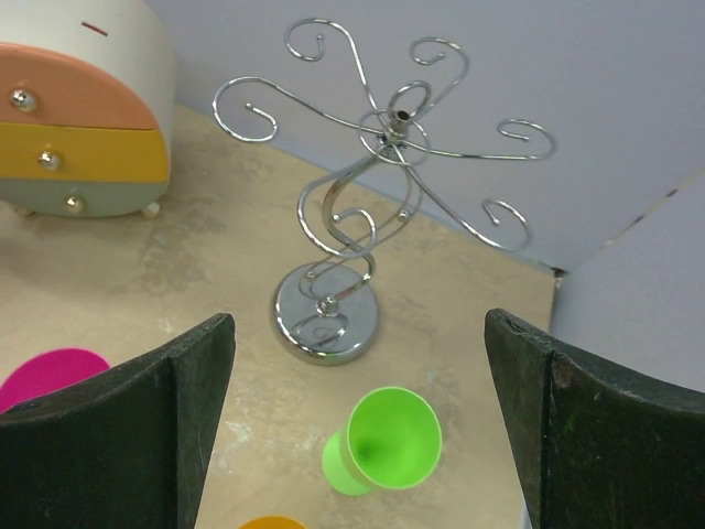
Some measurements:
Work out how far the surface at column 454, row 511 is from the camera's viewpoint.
50.3 centimeters

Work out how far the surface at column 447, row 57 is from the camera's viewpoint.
53.7 centimeters

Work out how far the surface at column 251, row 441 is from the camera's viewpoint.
49.2 centimeters

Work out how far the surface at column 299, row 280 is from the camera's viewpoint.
60.0 centimeters

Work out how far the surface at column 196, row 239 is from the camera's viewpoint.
60.4 centimeters

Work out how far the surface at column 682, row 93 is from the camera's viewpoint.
47.7 centimeters

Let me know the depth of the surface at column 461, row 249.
70.3 centimeters

